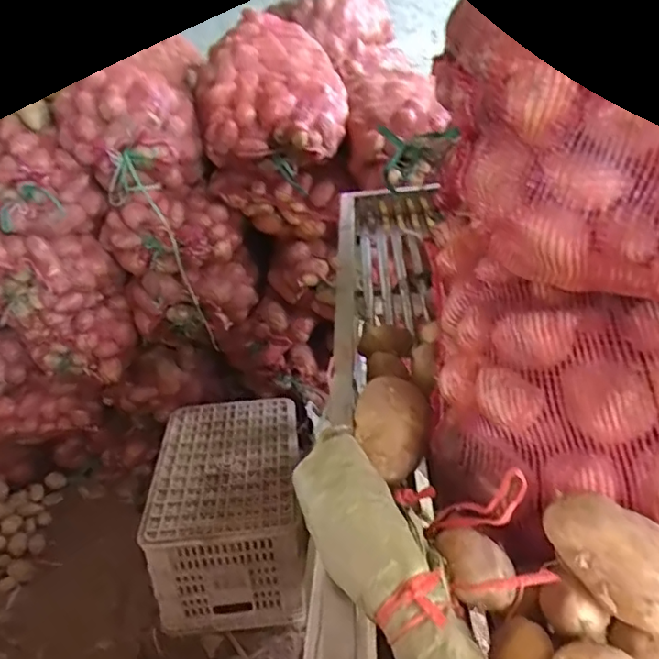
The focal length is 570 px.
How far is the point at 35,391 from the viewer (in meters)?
1.876

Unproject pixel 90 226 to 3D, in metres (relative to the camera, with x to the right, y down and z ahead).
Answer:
(-0.617, -0.265, 1.471)

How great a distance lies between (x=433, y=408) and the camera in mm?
591

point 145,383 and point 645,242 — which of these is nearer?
point 645,242

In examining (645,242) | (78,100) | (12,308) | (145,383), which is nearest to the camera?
(645,242)

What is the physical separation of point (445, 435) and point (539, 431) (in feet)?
0.317

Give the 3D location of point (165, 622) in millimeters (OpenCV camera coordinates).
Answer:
(-386, 690, 1334)

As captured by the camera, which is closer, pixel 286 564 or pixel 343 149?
pixel 286 564

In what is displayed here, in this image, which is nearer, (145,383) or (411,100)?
(411,100)

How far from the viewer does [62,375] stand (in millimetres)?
1776

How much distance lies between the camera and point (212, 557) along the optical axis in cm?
127.3

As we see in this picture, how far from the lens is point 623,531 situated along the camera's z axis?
385 mm

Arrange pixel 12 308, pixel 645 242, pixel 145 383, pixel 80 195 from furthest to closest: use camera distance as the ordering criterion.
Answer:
pixel 145 383 → pixel 12 308 → pixel 80 195 → pixel 645 242

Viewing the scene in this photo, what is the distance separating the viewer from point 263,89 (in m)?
1.378

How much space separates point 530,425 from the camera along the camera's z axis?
474mm

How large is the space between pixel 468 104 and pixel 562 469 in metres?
0.320

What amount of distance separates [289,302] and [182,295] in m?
0.299

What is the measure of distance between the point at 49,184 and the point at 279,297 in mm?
645

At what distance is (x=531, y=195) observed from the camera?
459 millimetres

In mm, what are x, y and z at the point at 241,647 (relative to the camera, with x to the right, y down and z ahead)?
(-211, 761, 1356)

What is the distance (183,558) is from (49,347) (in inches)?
32.81

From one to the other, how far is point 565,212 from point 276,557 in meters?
1.087

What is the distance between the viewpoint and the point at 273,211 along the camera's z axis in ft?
4.970
